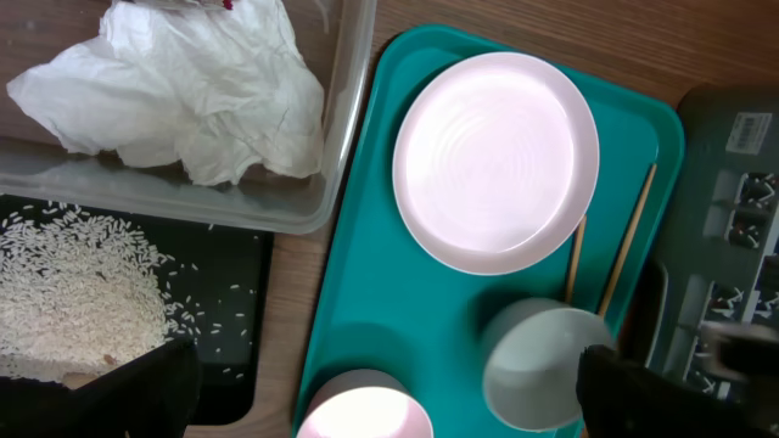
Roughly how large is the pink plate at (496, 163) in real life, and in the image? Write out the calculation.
Actual size ≈ 18.6 cm
Opposite edges: (496, 54), (496, 274)
Apparent size = 274 - 54 = 220 px
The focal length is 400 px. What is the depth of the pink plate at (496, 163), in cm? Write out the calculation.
Depth = focal length · actual size / apparent size = 400 · 18.6 / 220 = 33.8 cm
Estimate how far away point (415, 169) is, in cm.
33.3
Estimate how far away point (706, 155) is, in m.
0.346
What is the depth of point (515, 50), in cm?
32.9
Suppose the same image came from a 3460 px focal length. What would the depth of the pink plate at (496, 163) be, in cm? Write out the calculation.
Depth = focal length · actual size / apparent size = 3460 · 18.6 / 220 = 292.5 cm
